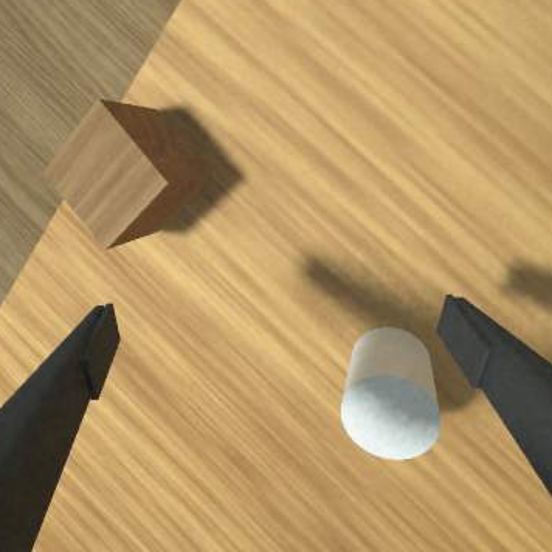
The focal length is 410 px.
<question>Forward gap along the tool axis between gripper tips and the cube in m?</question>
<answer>around 0.056m</answer>
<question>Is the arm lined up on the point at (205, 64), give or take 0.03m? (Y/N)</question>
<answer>N</answer>
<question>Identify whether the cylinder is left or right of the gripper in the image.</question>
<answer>right</answer>
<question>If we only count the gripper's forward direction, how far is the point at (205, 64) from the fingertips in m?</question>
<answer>around 0.097m</answer>
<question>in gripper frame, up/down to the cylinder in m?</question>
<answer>down 0.037m</answer>
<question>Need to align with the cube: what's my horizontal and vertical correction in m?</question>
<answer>left 0.050m / up 0.022m</answer>
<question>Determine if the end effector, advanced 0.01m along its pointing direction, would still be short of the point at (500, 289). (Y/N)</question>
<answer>Y</answer>
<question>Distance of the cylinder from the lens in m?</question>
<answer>around 0.133m</answer>
